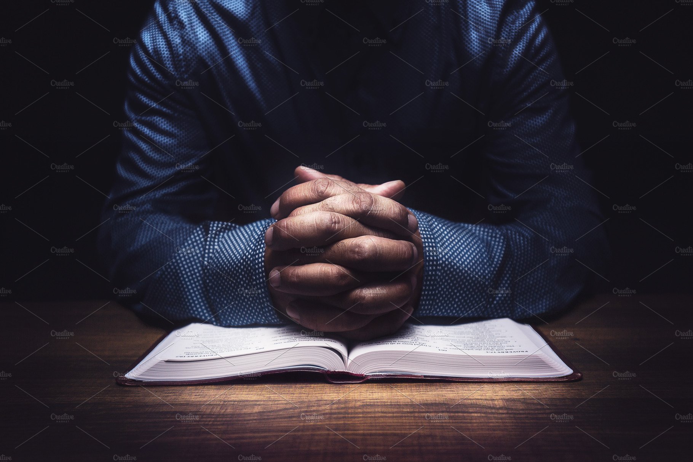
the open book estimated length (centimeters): 27.9
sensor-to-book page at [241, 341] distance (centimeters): 33.5
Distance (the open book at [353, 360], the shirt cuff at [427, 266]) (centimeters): 11.0
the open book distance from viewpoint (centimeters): 30.9
